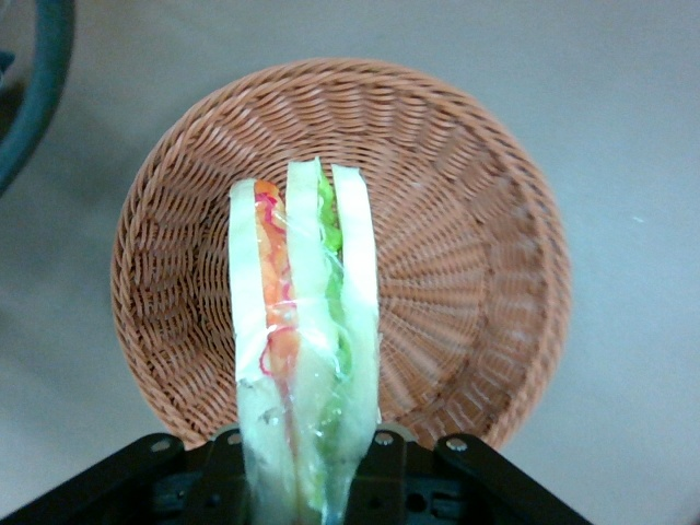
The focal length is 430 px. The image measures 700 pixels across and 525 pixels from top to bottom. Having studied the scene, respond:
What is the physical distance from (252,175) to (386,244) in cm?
10.7

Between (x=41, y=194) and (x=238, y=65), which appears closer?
(x=238, y=65)

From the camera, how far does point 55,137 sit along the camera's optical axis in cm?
31.7

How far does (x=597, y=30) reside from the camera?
29.1cm

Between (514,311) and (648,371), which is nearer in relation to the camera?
(514,311)

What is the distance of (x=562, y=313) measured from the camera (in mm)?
260

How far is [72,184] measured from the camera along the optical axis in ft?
1.057

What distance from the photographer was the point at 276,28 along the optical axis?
11.79 inches

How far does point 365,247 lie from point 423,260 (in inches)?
6.67

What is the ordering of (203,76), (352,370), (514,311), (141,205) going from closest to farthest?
1. (352,370)
2. (141,205)
3. (514,311)
4. (203,76)

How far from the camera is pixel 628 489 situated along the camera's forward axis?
339 millimetres

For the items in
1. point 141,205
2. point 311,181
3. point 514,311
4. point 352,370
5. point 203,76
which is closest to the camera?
point 352,370

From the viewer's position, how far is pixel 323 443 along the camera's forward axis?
120 mm

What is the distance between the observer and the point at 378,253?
0.986 ft

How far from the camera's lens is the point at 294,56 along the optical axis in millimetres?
302

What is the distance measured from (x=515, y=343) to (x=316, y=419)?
7.89 inches

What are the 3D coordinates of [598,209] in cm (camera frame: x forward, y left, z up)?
(30.8, -17.9, 4.3)

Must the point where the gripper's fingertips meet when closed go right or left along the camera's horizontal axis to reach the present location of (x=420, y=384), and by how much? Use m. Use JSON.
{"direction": "right", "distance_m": 0.063}

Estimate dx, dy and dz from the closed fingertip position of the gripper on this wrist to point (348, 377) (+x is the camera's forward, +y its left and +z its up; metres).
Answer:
(-0.038, -0.011, 0.020)

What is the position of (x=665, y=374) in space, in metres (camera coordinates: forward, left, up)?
(0.324, -0.240, -0.082)

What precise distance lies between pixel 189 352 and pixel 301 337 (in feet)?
0.711

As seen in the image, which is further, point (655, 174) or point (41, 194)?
point (41, 194)

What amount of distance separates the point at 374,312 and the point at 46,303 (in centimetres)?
32.5

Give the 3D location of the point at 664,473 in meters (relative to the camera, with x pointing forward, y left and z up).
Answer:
(0.336, -0.247, -0.163)

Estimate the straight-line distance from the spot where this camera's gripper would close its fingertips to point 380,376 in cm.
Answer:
16.1

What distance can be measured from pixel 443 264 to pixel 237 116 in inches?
6.62

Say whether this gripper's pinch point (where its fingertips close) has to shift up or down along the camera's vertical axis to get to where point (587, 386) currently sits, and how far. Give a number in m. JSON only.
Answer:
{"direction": "down", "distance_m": 0.040}
